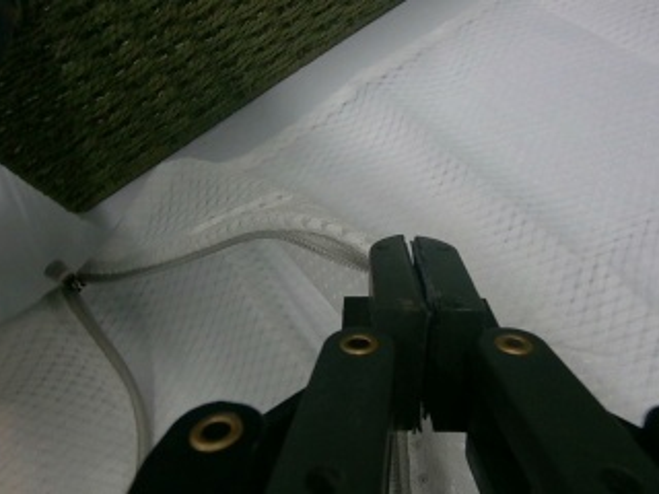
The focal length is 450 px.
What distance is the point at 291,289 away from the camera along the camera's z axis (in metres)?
0.24

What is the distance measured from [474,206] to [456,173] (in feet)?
0.08

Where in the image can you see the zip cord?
(241,241)

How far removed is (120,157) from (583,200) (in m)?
0.28

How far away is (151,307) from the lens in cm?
25.4

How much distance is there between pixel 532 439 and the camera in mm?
52

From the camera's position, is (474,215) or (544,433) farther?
(474,215)

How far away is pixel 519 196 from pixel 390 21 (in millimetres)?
184

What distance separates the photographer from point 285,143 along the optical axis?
0.30 m

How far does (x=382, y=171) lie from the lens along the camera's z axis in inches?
10.51

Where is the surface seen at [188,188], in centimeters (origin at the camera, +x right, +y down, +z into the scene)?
(-8.7, -3.7, 28.9)

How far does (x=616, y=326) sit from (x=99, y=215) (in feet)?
1.01

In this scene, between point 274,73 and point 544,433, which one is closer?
point 544,433

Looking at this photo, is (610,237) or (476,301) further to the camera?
(610,237)

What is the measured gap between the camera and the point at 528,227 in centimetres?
22.6

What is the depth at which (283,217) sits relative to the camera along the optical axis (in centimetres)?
25.2

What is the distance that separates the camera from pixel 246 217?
25.9cm

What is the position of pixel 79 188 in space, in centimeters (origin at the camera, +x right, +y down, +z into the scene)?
(-15.6, -3.7, 29.5)
